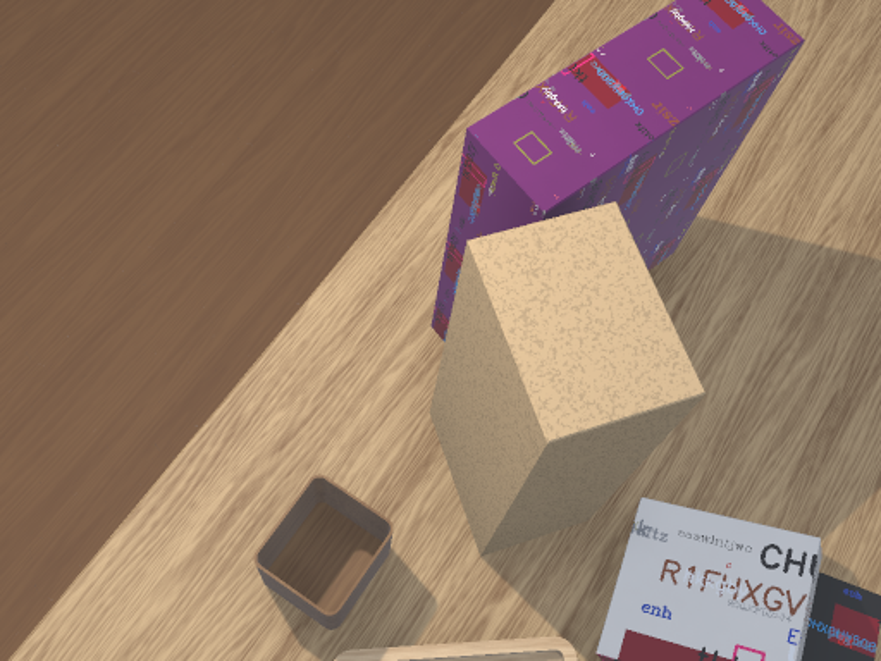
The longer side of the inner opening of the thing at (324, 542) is 6.2 cm.
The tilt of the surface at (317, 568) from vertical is 90°.
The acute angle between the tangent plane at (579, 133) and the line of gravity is 90°.
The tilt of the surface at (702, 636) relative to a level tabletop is 25°.
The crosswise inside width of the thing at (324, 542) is 5.6 cm.
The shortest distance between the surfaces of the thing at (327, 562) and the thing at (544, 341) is 5.4 cm.
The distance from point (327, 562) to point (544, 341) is 26.4 cm.
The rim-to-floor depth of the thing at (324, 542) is 5.9 cm.
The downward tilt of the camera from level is 65°.
